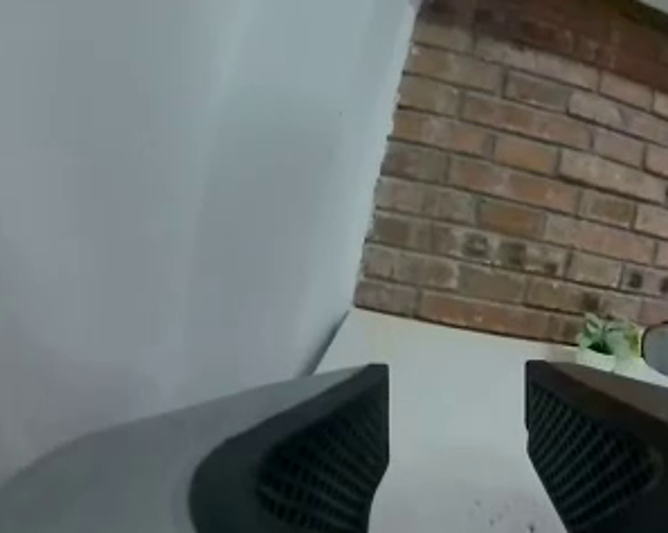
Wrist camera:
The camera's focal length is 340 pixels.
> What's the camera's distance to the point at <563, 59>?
421 millimetres
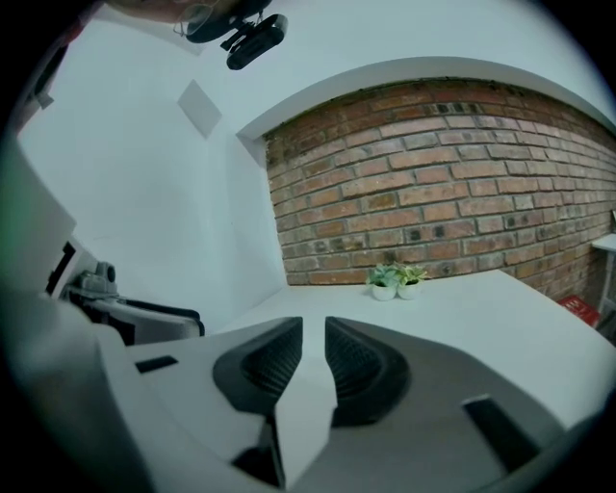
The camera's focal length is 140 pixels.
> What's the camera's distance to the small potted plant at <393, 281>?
320 millimetres
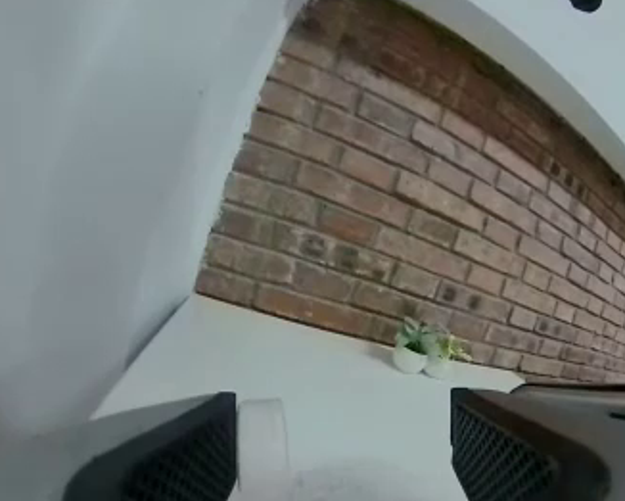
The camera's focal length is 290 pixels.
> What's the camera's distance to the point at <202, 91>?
299 millimetres
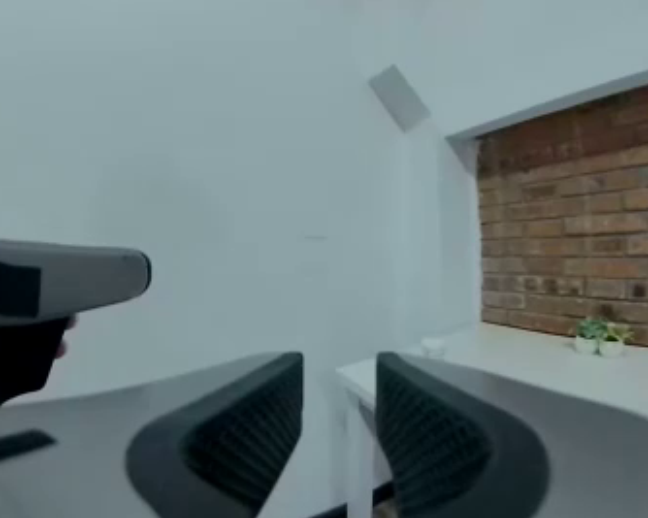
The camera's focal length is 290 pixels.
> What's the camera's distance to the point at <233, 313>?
761 millimetres
